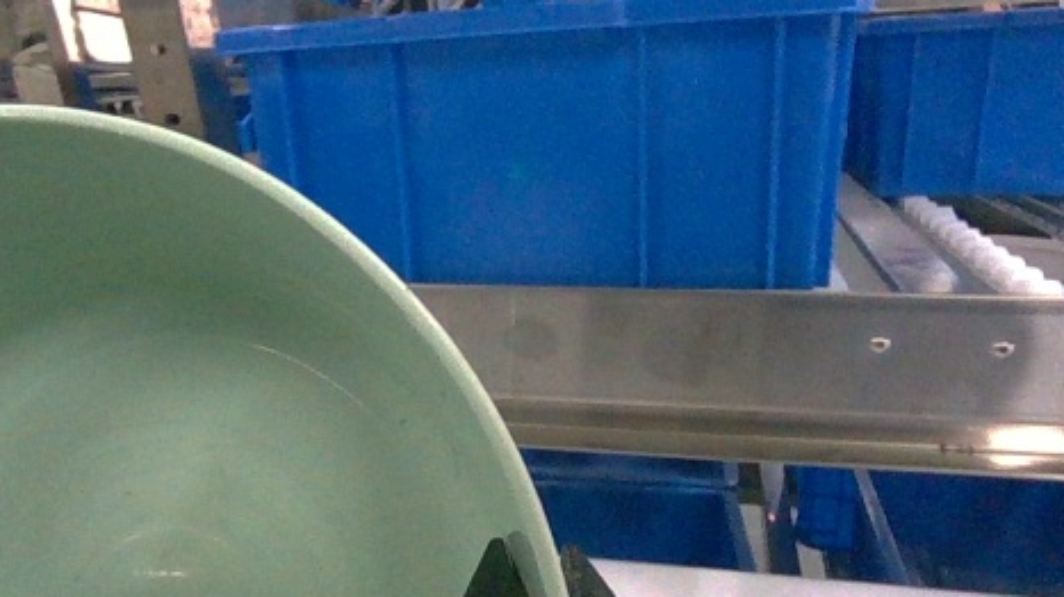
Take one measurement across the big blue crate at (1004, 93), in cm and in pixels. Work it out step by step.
Actual size ~ 16.5 cm
Edge pixels: (1004, 14), (1004, 194)
Size in pixels = 194 - 14 = 180 px
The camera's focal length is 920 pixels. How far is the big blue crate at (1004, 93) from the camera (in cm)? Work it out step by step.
Depth = focal length * actual size / size in pixels = 920 * 16.5 / 180 = 84.3 cm
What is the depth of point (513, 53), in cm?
49.1
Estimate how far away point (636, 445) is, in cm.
53.7
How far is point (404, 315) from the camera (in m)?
0.076
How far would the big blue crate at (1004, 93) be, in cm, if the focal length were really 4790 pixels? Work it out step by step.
Depth = focal length * actual size / size in pixels = 4790 * 16.5 / 180 = 439.1 cm
